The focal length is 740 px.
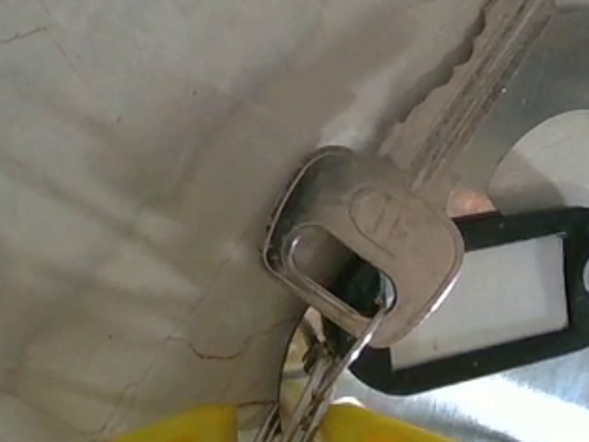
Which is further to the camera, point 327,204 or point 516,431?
point 516,431

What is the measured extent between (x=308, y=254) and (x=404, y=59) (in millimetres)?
28

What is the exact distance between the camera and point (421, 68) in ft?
0.322

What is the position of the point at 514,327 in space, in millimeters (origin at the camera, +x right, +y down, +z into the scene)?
(34, 16, 116)

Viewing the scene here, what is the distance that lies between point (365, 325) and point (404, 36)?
1.49 inches

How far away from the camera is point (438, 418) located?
0.116 meters

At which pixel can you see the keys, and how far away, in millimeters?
(372, 244), 93 millimeters

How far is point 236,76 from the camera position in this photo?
0.090 metres

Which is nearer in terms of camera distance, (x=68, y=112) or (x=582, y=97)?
(x=68, y=112)

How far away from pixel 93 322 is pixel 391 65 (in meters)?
0.050

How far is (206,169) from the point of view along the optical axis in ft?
0.301

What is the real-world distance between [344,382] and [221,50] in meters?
0.049

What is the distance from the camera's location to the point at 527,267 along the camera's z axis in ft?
0.373

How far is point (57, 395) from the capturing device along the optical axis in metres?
0.093

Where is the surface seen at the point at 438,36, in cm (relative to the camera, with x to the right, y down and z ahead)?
(1.9, -2.5, 9.8)

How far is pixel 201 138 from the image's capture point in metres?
0.090

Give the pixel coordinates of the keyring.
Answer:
(493, 299)

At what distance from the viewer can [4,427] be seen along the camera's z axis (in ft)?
0.301
